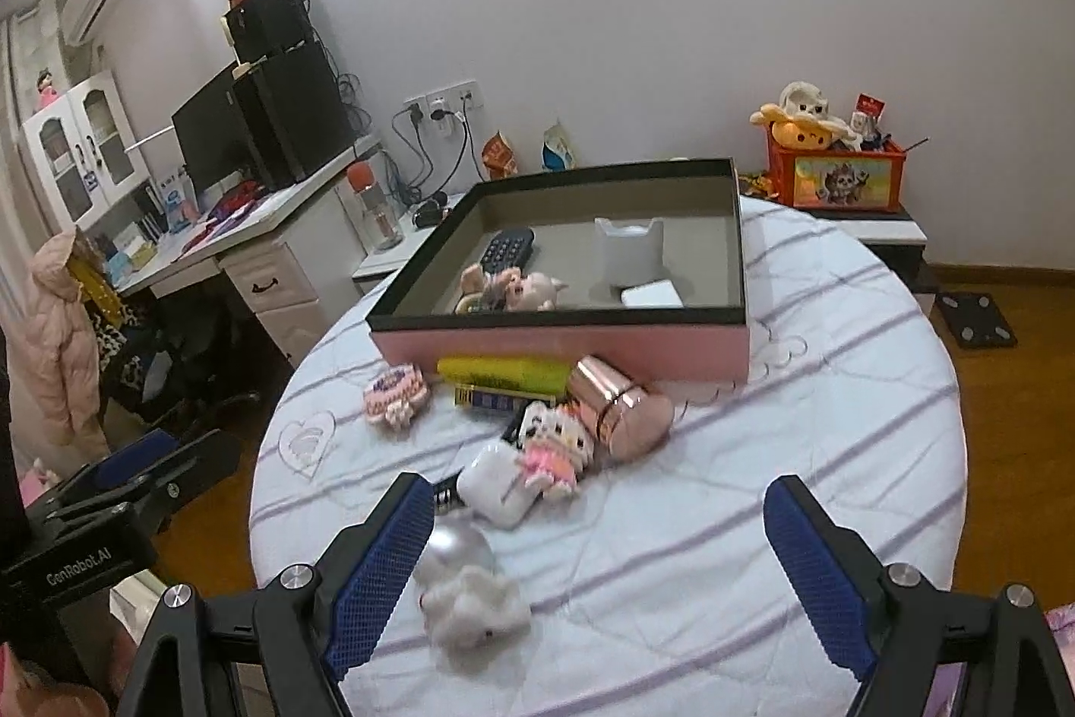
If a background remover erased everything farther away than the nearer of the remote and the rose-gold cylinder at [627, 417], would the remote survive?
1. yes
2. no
2
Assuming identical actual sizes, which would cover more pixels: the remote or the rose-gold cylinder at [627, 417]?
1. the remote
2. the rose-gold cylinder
2
